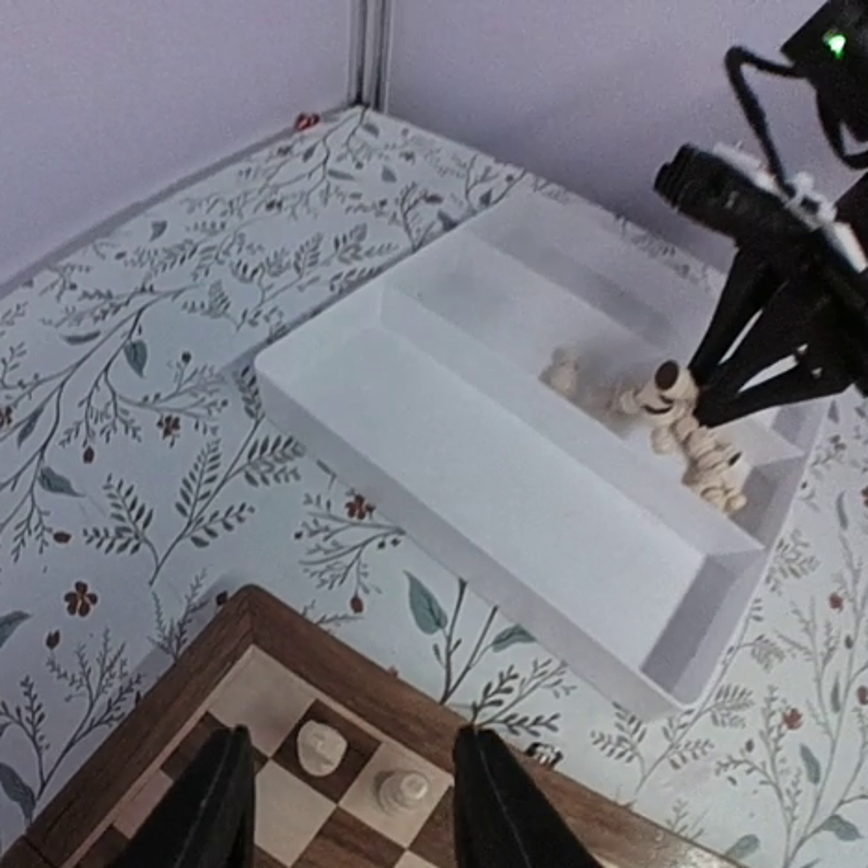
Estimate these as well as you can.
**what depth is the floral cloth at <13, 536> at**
29.0 centimeters

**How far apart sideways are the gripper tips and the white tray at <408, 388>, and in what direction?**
right 3.0 centimeters

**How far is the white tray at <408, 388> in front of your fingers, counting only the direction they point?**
27.0 centimeters

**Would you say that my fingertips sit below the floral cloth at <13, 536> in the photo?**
yes

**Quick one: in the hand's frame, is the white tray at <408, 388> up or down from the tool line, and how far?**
down 4.2 centimeters

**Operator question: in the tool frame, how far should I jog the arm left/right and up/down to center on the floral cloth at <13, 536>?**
left 17.4 centimeters, down 8.4 centimeters

